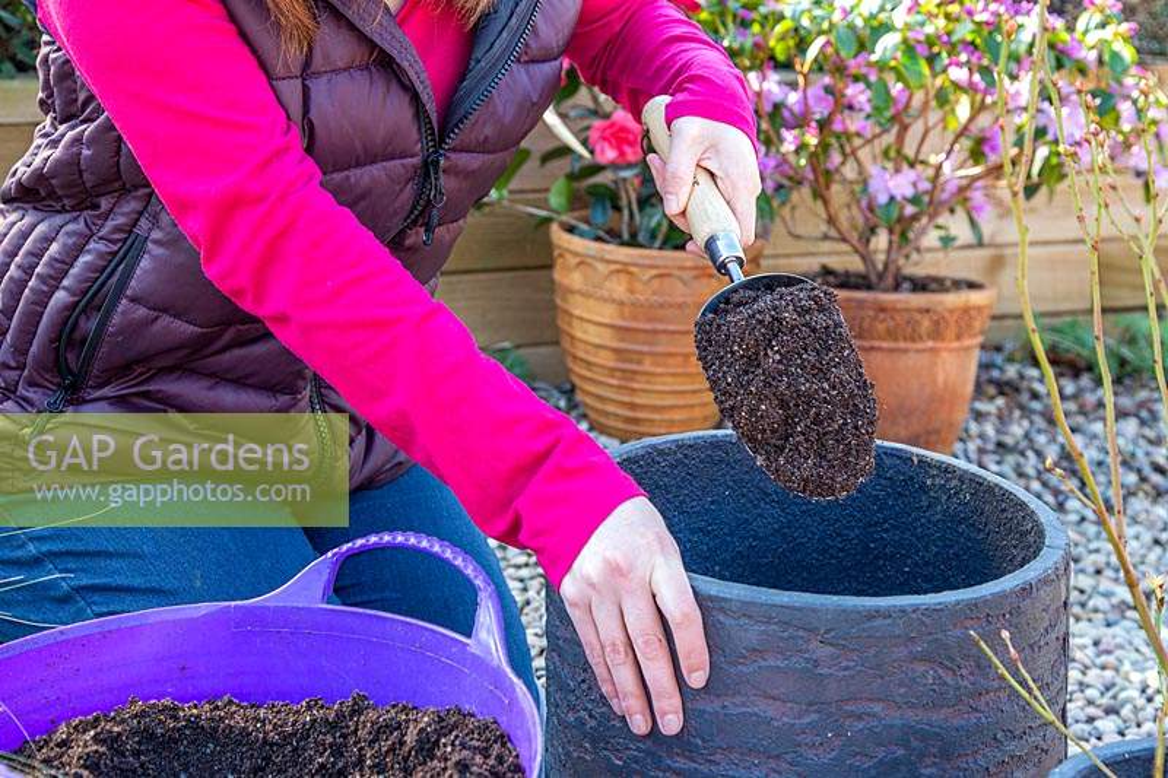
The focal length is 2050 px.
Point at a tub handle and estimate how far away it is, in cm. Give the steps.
Pixel: (419, 542)
Endpoints: (253, 600), (501, 606)
Size in the image = sqrt((501 - 253)^2 + (606 - 600)^2) = 248 px
True size ≈ 18.0 cm
Depth = focal length * true size / size in the image = 2050 * 18.0 / 248 = 148.8 cm
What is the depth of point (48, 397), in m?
1.785
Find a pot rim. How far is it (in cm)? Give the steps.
Pixel: (898, 600)
Endpoints: (618, 460), (1065, 556)
Size in the image = sqrt((1065 - 618)^2 + (556 - 460)^2) = 457 px
True size ≈ 30.5 cm
Depth = focal length * true size / size in the image = 2050 * 30.5 / 457 = 136.8 cm
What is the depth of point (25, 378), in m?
1.790
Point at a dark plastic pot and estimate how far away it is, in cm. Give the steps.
Pixel: (837, 625)
Endpoints: (548, 656), (1065, 599)
Size in the image = sqrt((1065 - 548)^2 + (656 - 599)^2) = 520 px
True size ≈ 35.5 cm
Depth = focal length * true size / size in the image = 2050 * 35.5 / 520 = 140.0 cm
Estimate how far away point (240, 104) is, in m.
1.530
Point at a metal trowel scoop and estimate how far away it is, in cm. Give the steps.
Pixel: (778, 355)
Endpoints: (650, 101), (846, 492)
Size in the image = sqrt((846 - 650)^2 + (492 - 101)^2) = 437 px
True size ≈ 33.4 cm
Depth = focal length * true size / size in the image = 2050 * 33.4 / 437 = 156.7 cm
